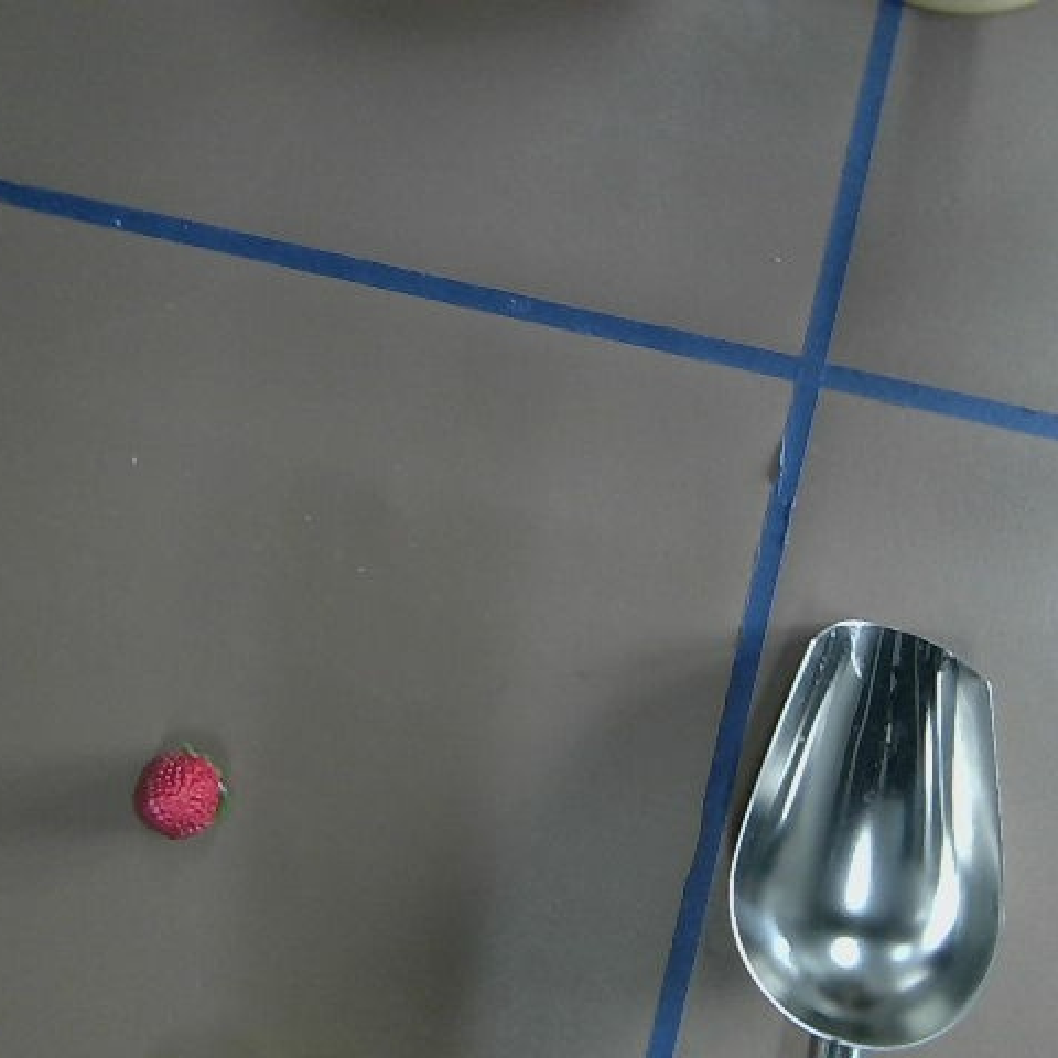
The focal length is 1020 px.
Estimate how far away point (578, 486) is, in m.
0.405
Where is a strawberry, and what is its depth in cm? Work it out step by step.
Position in the image: (181, 792)
Opposite edges: (141, 774), (218, 812)
Size in the image = sqrt((218 - 141)^2 + (812 - 774)^2) = 86 px
Actual size ≈ 3.2 cm
Depth = focal length * actual size / size in the image = 1020 * 3.2 / 86 = 38.0 cm
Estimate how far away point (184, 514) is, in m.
0.405
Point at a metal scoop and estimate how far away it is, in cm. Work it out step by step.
Position in the image: (867, 858)
Opposite edges: (739, 839), (999, 839)
Size in the image = 999 - 739 = 260 px
Actual size ≈ 9.7 cm
Depth = focal length * actual size / size in the image = 1020 * 9.7 / 260 = 38.1 cm
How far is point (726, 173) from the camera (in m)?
0.412
